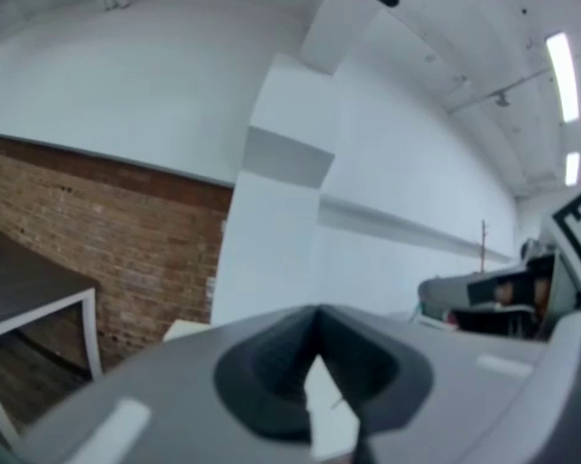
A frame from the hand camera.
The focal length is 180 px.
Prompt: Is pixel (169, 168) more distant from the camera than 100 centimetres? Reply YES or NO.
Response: NO

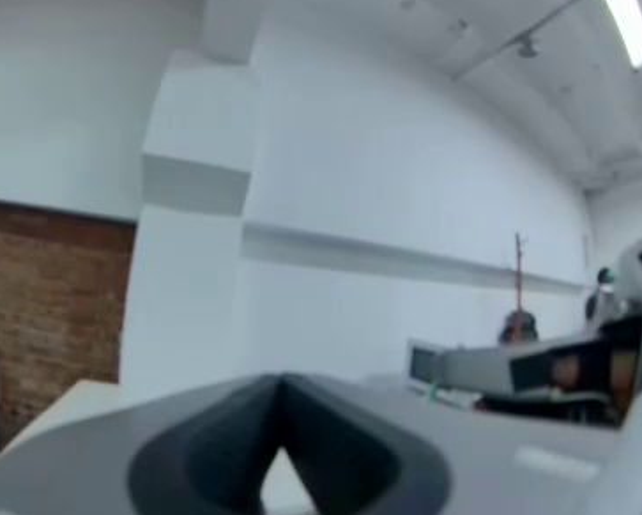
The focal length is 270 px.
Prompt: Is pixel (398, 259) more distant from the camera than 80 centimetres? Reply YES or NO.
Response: YES

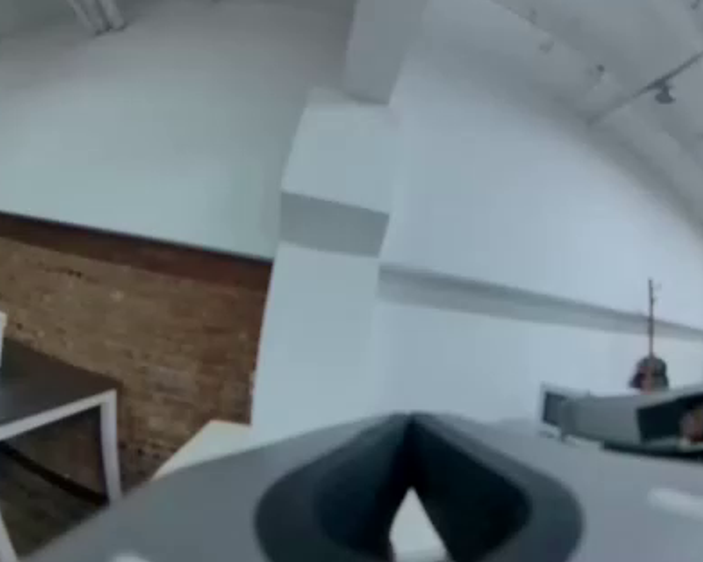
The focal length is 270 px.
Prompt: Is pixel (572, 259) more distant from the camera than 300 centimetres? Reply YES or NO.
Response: NO

